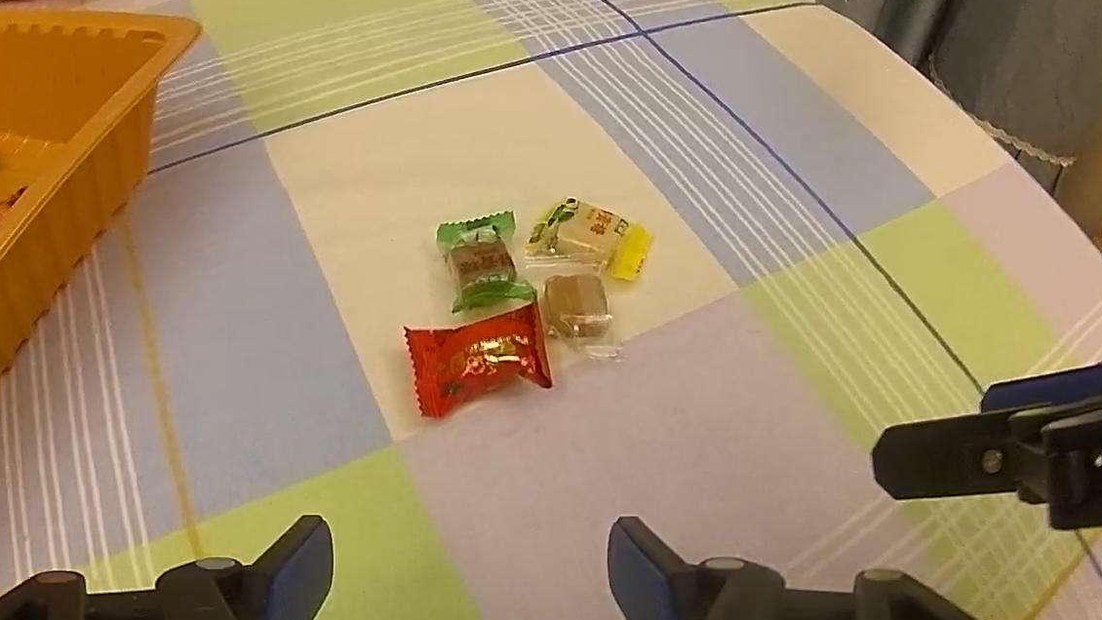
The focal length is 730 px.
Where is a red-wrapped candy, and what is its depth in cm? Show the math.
Position in the image: (460, 364)
Edges: (414, 374), (545, 348)
Size in the image = sqrt((545 - 414)^2 + (374 - 348)^2) = 134 px
Real size: about 4.3 cm
Distance from the camera = focal length * real size / size in the image = 730 * 4.3 / 134 = 23.4 cm
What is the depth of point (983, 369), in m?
0.250
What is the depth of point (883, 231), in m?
0.294
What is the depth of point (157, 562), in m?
0.204
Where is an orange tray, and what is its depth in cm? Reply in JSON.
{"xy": [59, 91], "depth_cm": 28.8}
